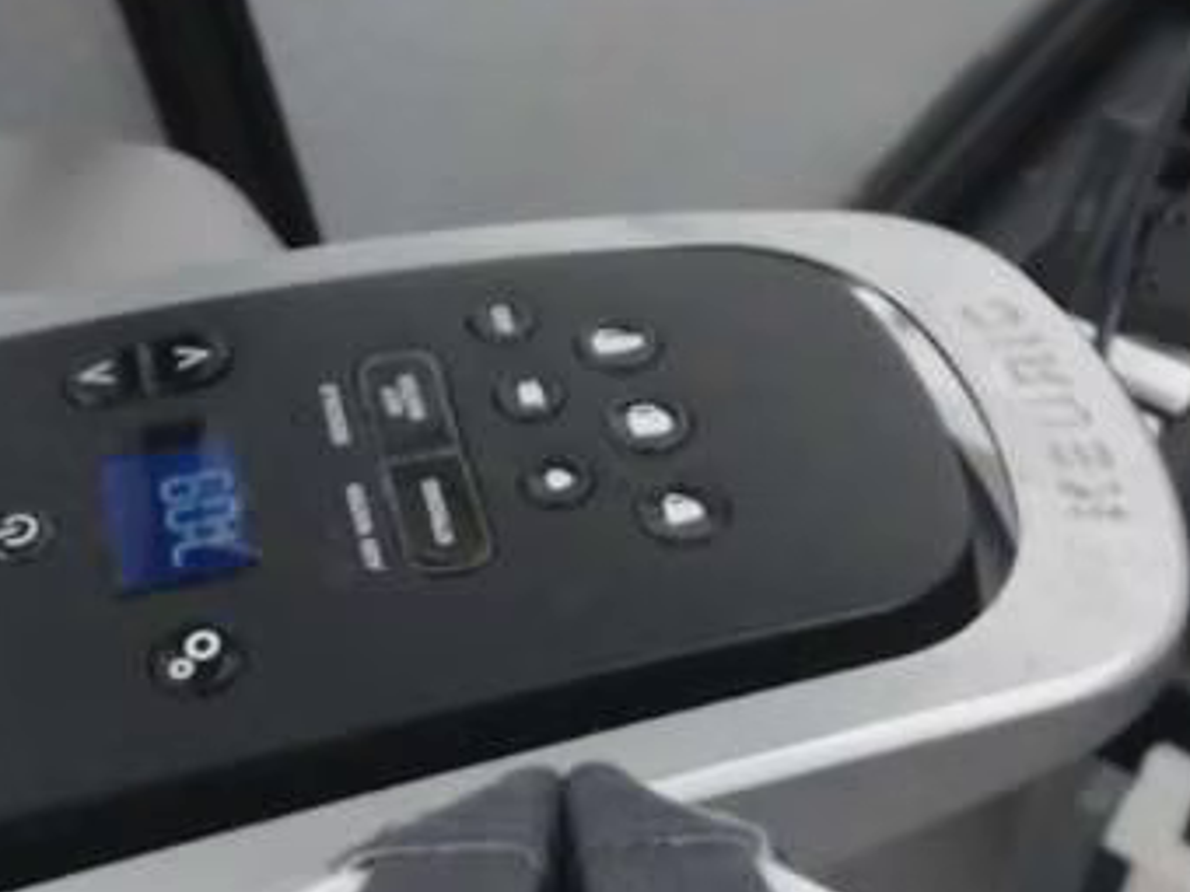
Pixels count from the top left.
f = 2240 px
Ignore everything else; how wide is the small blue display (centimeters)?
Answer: 1.6 cm
